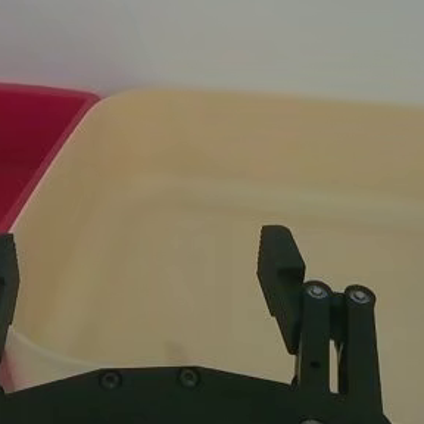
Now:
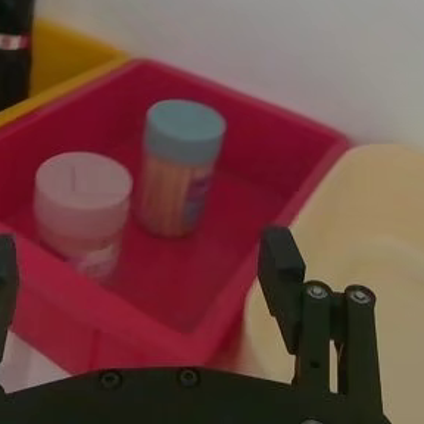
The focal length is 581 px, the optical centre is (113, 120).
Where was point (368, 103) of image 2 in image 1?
[104, 59]
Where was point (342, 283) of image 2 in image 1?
[120, 229]
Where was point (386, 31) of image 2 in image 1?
out of view
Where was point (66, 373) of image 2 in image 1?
out of view
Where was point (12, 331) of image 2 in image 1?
out of view
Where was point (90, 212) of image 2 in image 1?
out of view
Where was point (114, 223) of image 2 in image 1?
out of view
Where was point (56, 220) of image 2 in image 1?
out of view
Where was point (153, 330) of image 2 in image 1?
out of view
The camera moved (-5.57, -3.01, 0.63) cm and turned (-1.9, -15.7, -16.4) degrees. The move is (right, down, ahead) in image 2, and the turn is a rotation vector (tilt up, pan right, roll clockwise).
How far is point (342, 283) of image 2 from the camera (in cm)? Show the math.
In image 1: (120, 229)
Lens distortion: small
With the camera's turn undone = (120, 229) rotated by (1.9, 15.7, 16.4) degrees = (251, 233)
Shift in x = 251 - 342 = -91 px
Pixels from centre = 251 - 113 = 138 px
Depth = (focal length * move right - pixels from centre * move ahead) / shift = (581 * (-5.57) - 138 * 0.63) / (-91) = (-3236.17 - 86.94) / (-91) = -3323.11 / (-91) = 36.5 cm
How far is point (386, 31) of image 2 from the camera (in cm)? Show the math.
In image 1: out of view, so can't triangulate
Depth ~ 37.6 cm
